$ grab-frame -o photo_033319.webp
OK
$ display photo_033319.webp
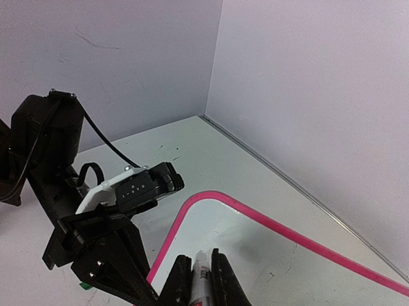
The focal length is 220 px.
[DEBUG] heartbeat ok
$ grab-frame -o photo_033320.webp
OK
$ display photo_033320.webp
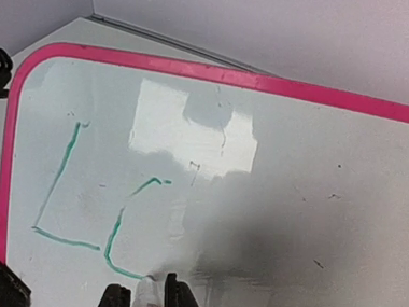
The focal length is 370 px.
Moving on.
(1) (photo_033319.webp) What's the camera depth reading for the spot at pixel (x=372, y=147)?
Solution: 375 mm
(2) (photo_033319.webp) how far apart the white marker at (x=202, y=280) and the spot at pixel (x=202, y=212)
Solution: 84 mm
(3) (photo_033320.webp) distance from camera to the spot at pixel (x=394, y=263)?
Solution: 120 mm
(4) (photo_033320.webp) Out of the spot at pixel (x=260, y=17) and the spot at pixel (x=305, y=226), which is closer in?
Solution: the spot at pixel (x=305, y=226)
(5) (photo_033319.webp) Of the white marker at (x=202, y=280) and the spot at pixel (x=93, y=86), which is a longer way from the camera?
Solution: the spot at pixel (x=93, y=86)
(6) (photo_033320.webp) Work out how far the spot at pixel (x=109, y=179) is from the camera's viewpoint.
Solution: 136 mm
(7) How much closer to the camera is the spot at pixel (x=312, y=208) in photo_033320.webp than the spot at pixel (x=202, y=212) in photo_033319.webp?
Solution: 33 mm
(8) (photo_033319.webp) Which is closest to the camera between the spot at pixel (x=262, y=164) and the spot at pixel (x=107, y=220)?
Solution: the spot at pixel (x=107, y=220)
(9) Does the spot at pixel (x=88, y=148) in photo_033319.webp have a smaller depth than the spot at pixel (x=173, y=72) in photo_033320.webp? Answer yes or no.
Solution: no
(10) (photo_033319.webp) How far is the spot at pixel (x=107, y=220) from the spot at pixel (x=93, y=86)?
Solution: 414 mm
